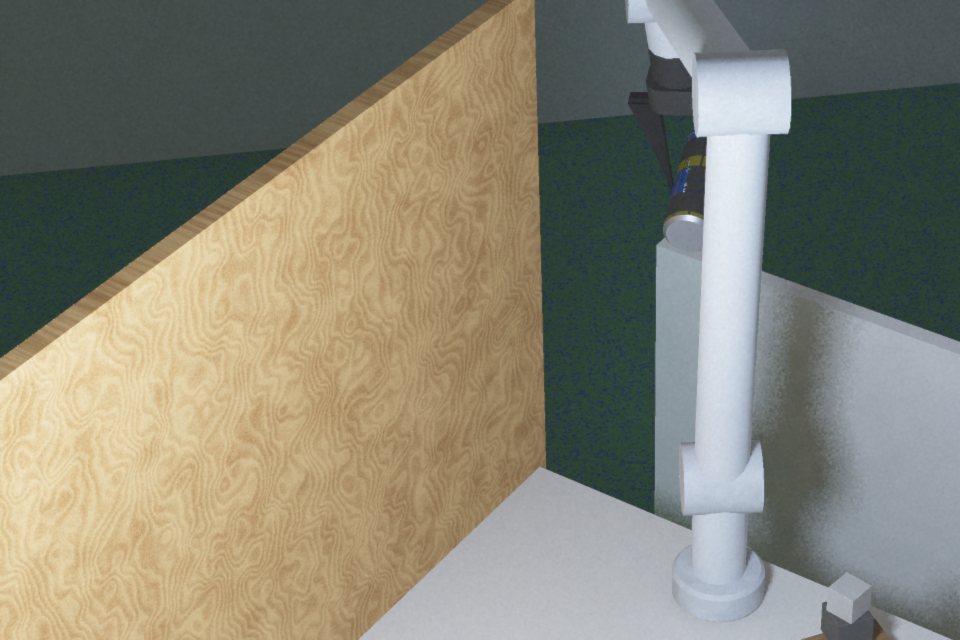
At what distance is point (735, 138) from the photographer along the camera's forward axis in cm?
219.9

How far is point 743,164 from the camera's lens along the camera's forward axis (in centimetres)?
222.0

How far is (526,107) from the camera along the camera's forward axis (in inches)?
99.79

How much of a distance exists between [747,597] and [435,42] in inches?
25.40

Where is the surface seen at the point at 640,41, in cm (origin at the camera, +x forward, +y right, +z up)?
(505.7, 31.2, 54.1)

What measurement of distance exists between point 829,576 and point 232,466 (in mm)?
966

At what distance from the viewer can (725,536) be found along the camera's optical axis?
2559 mm

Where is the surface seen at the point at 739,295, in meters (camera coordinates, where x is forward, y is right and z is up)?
(2.333, 0.233, 0.022)

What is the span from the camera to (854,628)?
2.514 m

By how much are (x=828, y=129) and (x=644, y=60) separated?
384mm

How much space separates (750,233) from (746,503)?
35.1 centimetres

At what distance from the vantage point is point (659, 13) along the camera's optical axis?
239.8 cm

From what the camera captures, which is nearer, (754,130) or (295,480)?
(754,130)

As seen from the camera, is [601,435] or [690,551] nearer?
[690,551]

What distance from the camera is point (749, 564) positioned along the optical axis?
103.13 inches

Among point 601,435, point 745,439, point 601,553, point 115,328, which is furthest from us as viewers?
point 601,435

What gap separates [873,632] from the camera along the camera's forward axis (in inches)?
100.41

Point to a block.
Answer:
[849,598]
